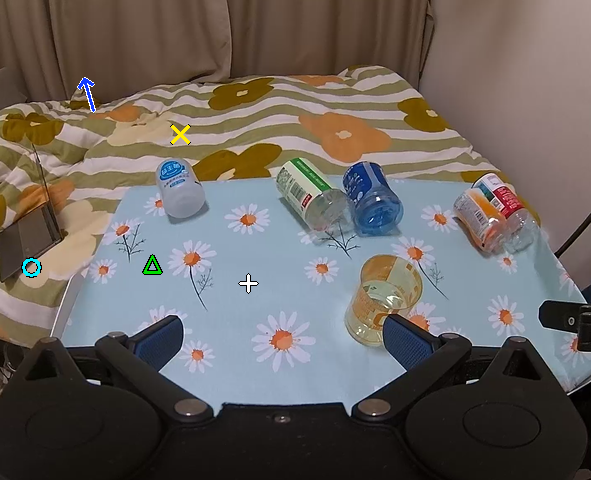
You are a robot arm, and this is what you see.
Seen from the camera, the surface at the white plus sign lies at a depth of 0.36 meters.
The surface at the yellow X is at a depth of 0.94 meters.
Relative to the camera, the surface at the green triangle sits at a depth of 0.37 meters.
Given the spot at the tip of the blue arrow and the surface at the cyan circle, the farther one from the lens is the spot at the tip of the blue arrow.
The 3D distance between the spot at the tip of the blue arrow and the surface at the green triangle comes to 1.54 meters.
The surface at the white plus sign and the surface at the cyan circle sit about 0.62 meters from each other.
